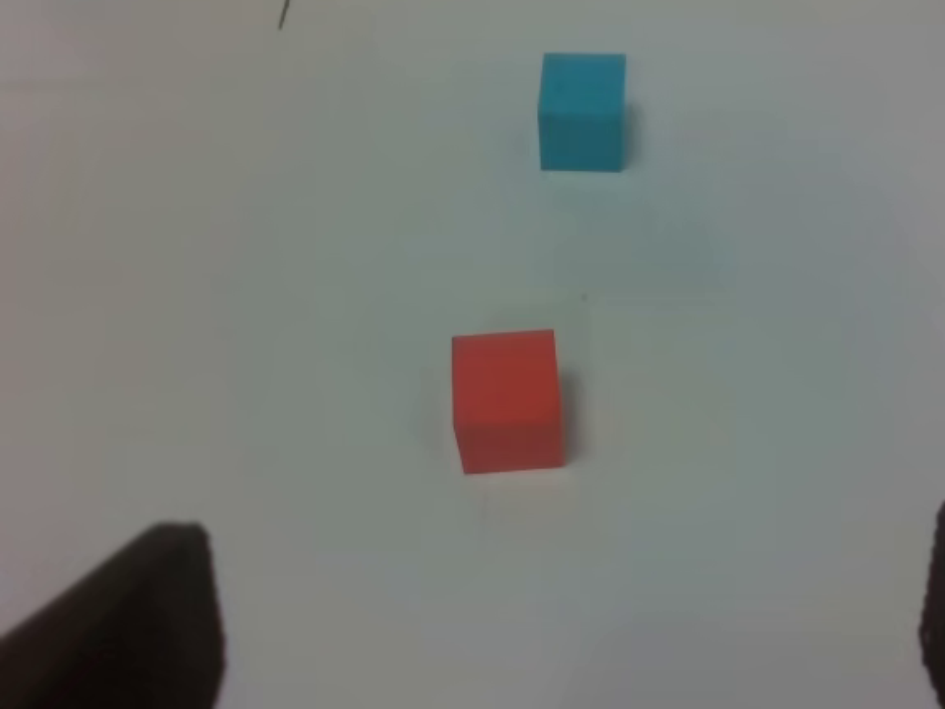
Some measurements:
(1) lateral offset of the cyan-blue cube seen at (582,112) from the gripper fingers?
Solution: Right 2.4 cm.
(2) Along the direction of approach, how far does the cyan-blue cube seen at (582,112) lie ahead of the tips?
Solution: 36.0 cm.
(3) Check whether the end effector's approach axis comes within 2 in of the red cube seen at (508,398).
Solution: No.
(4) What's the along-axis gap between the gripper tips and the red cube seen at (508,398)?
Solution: 22.7 cm.
